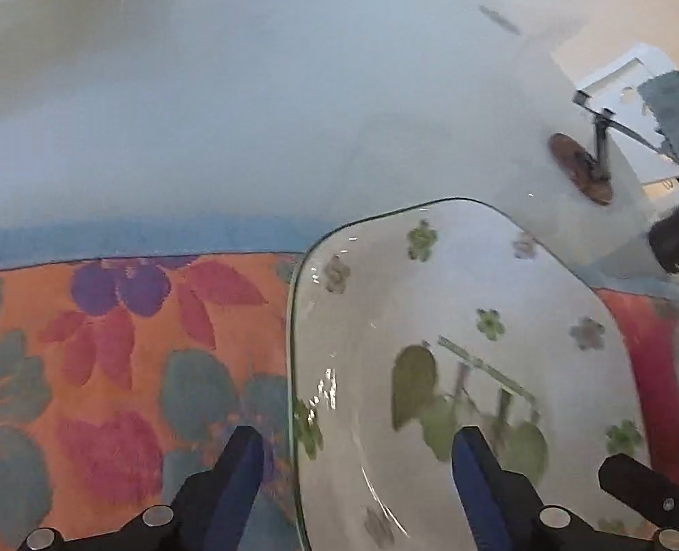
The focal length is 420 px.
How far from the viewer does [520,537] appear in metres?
0.06

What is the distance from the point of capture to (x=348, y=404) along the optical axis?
0.455 ft

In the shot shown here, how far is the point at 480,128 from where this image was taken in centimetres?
32.6

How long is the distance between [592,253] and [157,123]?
0.33 meters

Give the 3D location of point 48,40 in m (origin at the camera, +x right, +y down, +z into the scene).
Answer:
(-0.204, -0.174, 0.209)

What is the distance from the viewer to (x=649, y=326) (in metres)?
0.27

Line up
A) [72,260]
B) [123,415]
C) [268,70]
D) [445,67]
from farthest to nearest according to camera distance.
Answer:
[445,67] > [268,70] > [72,260] > [123,415]

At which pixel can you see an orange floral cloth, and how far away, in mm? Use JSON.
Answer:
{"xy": [18, 390], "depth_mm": 109}

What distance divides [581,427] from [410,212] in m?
0.14

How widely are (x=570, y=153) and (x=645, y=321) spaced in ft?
0.63

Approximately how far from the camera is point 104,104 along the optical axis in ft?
0.64

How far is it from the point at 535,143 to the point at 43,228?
0.39m

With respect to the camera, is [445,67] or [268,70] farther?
[445,67]

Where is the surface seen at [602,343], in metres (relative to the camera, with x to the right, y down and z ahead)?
(0.141, 0.033, 0.191)

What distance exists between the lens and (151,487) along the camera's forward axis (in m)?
0.11

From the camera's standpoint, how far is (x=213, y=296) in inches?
6.20

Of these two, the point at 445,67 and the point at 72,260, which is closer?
the point at 72,260

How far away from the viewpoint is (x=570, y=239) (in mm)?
295
